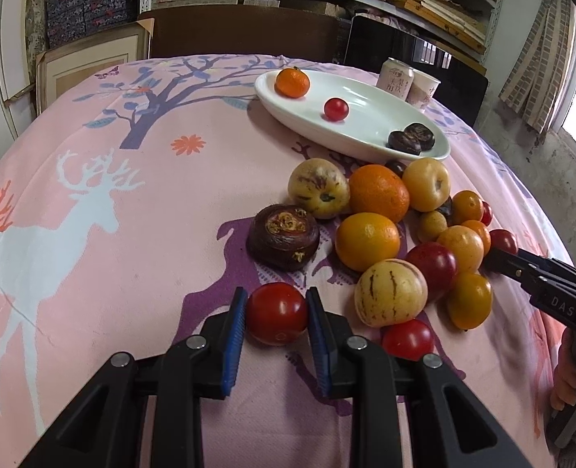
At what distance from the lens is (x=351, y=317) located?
0.136 meters

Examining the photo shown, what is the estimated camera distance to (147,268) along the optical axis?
13.0 cm

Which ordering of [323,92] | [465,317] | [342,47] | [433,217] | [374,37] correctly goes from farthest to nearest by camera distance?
[374,37] → [342,47] → [323,92] → [433,217] → [465,317]

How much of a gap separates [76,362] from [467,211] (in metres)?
0.308

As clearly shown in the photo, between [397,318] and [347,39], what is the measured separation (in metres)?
1.246

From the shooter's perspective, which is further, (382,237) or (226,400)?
(382,237)

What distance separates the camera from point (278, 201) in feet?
0.602

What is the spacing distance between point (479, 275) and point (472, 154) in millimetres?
332

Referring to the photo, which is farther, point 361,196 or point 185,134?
point 185,134

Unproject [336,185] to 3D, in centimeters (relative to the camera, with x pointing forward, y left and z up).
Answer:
(15.5, -3.1, 3.0)

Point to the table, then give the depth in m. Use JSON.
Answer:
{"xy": [116, 290], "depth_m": 0.116}

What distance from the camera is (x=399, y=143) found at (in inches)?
9.52

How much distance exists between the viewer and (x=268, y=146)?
228mm

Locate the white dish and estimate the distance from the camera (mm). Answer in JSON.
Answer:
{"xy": [354, 123], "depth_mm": 294}

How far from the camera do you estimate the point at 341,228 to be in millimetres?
147

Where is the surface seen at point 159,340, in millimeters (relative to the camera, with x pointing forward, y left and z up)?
(107, 64, -54)

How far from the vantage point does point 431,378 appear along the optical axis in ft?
0.185

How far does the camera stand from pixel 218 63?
1.315 ft

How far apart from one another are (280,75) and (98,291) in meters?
0.317

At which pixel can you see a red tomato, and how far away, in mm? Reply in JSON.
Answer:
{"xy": [278, 312], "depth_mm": 103}
